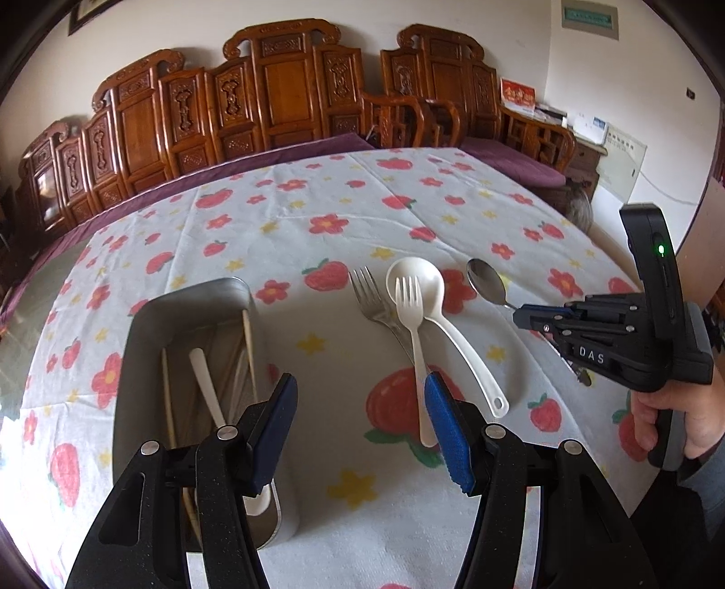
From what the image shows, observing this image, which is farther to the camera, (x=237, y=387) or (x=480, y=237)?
(x=480, y=237)

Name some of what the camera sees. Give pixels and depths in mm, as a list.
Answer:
- white plastic fork [410,308]: 251 mm
- metal fork [367,290]: 285 mm
- metal tray [190,299]: 222 mm
- white spoon [415,277]: 260 mm

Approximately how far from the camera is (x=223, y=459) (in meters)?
0.06

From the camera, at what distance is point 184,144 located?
87.9 cm

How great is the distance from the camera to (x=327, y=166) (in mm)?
536

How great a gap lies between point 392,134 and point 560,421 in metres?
1.00

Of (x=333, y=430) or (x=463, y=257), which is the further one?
(x=463, y=257)

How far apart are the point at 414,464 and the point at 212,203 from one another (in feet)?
1.71

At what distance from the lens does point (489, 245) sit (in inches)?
13.47

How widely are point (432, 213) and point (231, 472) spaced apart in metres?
0.41

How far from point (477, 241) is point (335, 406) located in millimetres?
283

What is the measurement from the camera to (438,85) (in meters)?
1.04

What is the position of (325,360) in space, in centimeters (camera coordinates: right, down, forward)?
(-3.1, 4.4, 23.1)

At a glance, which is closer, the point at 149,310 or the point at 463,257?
the point at 149,310

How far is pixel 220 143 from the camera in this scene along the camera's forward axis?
3.093ft

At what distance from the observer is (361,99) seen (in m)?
1.00

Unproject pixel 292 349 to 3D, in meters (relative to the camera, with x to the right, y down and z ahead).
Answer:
(-0.062, 0.036, 0.239)

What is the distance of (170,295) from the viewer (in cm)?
21.2
